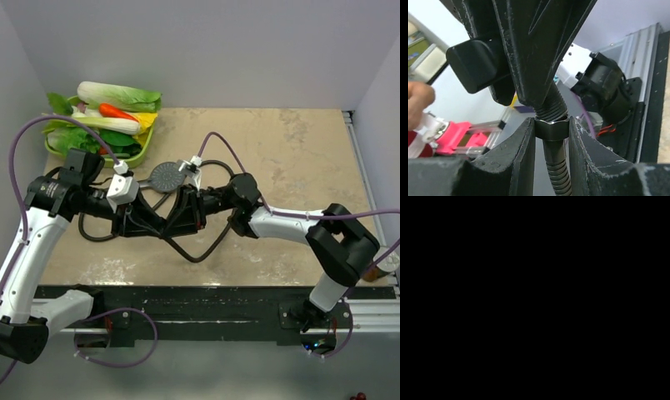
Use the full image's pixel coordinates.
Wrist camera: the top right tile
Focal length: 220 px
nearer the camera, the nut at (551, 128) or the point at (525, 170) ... The point at (525, 170).
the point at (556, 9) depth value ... 12.5 centimeters.
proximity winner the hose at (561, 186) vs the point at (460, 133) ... The hose at (561, 186).
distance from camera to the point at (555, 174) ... 14.9 centimeters.
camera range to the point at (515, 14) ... 10.4 centimeters.
